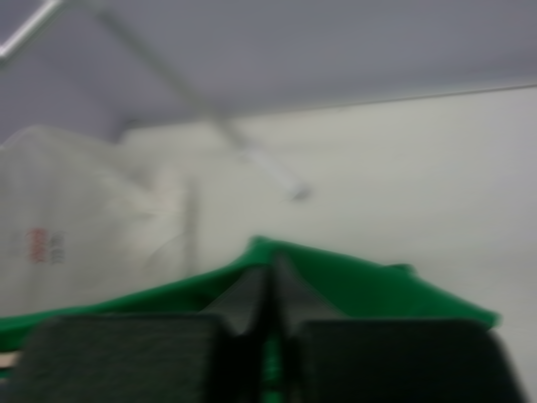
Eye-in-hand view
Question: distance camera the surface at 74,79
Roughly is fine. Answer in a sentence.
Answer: The surface at 74,79 sits 0.86 m from the camera.

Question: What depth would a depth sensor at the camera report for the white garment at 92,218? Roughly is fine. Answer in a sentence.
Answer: In this image, the depth of the white garment at 92,218 is roughly 0.66 m.

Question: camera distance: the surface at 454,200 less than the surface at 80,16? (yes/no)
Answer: Yes

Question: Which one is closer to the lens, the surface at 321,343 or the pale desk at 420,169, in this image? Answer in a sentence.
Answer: From the camera's viewpoint, the closer of the surface at 321,343 and the pale desk at 420,169 is the surface at 321,343.

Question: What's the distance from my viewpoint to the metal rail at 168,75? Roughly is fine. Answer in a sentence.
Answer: The metal rail at 168,75 lies at roughly 0.51 m from the camera.

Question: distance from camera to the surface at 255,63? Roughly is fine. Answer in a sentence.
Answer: The distance from the camera to the surface at 255,63 comes out to 0.66 m.

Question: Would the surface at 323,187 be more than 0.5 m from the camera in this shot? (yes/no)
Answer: Yes

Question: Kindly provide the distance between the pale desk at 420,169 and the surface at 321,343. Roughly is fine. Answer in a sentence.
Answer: The surface at 321,343 lies at a distance from the pale desk at 420,169 of about 0.57 m.

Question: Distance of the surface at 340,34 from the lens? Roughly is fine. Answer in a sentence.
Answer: The surface at 340,34 appears at a camera distance of 0.55 m.

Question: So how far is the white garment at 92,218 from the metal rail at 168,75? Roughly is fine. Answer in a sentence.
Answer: In the real scene, the white garment at 92,218 and the metal rail at 168,75 are separated by 0.34 m, point to point.

